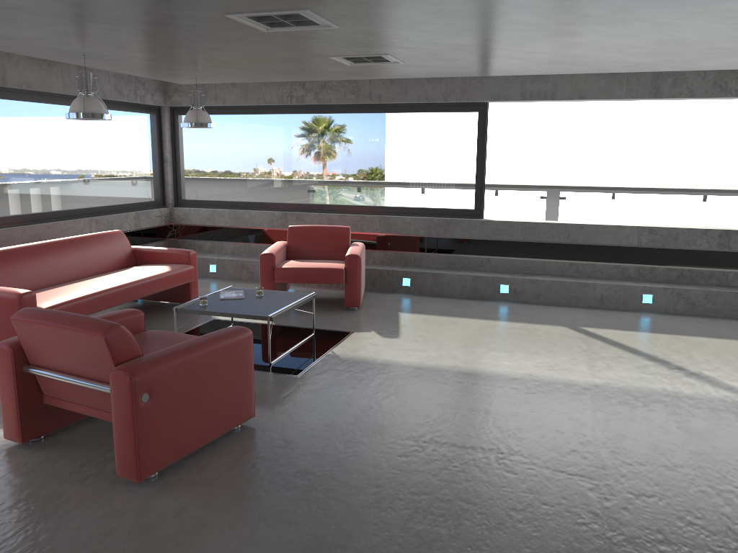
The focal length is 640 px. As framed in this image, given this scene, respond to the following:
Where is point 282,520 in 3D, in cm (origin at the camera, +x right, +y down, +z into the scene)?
(-43, 121, 317)

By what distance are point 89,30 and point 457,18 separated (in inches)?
103

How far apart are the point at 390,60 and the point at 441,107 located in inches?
102

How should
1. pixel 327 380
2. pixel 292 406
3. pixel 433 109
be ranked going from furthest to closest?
pixel 433 109 > pixel 327 380 > pixel 292 406

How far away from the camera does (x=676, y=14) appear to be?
3873 millimetres

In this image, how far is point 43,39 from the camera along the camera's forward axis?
4.96 metres

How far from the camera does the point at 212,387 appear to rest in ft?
12.7

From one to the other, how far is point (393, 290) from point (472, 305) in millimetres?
1180

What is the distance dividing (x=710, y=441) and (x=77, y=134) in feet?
24.8

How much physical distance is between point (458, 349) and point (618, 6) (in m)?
3.28

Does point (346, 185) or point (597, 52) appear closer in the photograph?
point (597, 52)

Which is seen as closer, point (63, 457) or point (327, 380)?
point (63, 457)

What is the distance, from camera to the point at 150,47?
17.2 ft

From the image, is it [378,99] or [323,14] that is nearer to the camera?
[323,14]

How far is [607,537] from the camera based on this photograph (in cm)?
306

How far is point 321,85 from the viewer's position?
8645 millimetres

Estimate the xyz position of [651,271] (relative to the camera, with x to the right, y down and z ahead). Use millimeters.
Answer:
(3448, -66, 7811)

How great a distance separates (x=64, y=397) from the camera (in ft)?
12.7

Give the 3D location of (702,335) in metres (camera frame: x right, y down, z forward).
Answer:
(3.42, 0.60, 6.55)

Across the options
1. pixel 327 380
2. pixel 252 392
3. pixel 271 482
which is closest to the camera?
pixel 271 482

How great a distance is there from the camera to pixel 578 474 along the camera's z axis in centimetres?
366

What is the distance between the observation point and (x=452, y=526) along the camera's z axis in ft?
10.3

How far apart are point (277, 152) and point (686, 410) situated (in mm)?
6464
